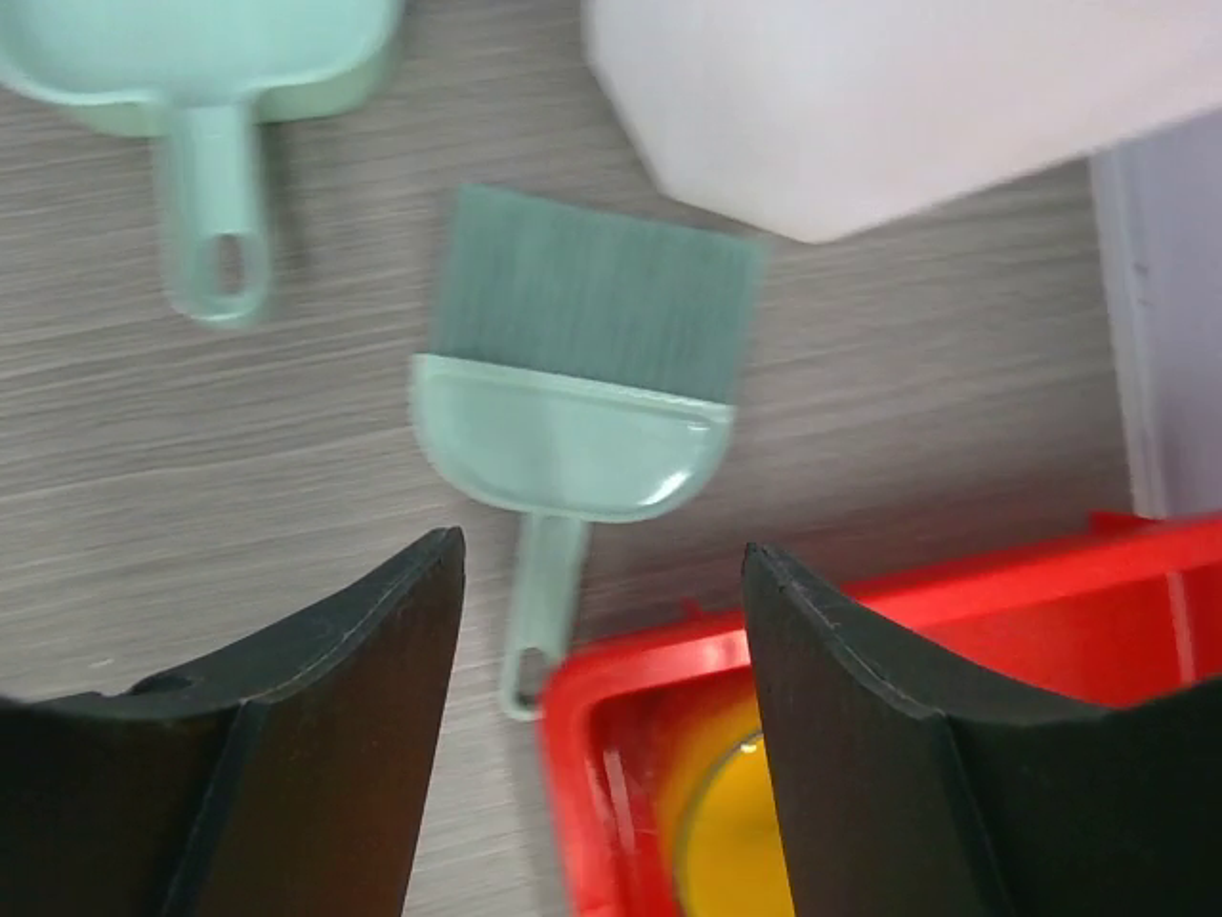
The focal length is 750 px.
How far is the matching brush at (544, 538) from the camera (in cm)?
29.0
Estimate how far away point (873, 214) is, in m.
0.245
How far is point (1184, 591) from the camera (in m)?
0.316
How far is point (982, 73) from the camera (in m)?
0.140
